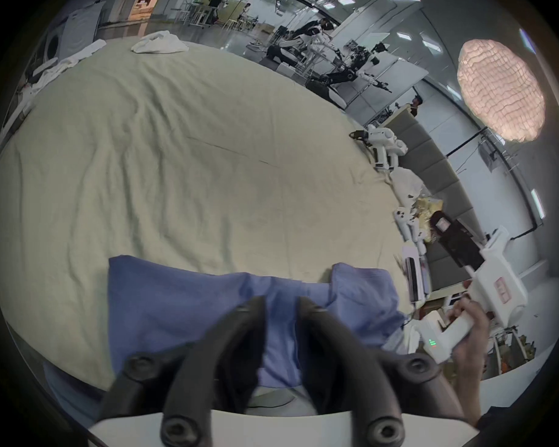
Input: how far away is the spot at pixel [381, 95] from the camera in this shot
(1) 141 centimetres
(2) 285 centimetres
(3) 405 centimetres
(4) 200 centimetres
Output: (4) 200 centimetres
Input: Say how far the spot at pixel [358, 102] is from the spot at pixel [381, 95].
(1) 15 centimetres
(2) 115 centimetres
(3) 58 centimetres
(4) 29 centimetres
Output: (3) 58 centimetres
Input: Which one is more in the foreground, the spot at pixel [358, 102] or the spot at pixel [366, 213]?
(1) the spot at pixel [366, 213]
(2) the spot at pixel [358, 102]
Output: (1) the spot at pixel [366, 213]
Input: Tell me the distance between the camera and the spot at pixel [226, 253].
(1) 21 centimetres
(2) 10 centimetres
Output: (1) 21 centimetres
Input: How far off is the spot at pixel [208, 86] from the spot at pixel [312, 118]?
(1) 21 centimetres
(2) 38 centimetres
Output: (2) 38 centimetres
